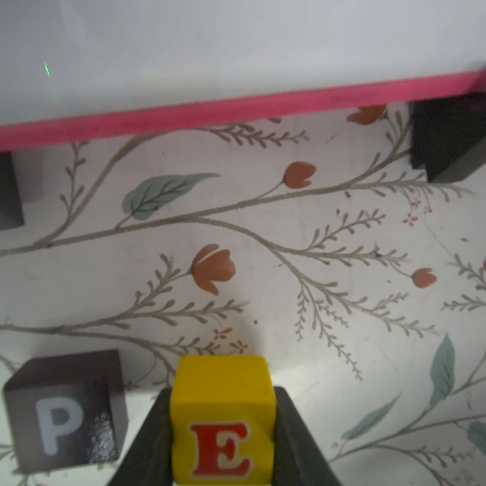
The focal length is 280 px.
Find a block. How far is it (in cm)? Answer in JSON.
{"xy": [222, 393], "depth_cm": 8.0}
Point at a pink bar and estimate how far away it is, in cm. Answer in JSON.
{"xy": [21, 136], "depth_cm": 6.6}
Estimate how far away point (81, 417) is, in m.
0.088
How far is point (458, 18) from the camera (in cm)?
6.7
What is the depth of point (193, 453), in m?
0.079
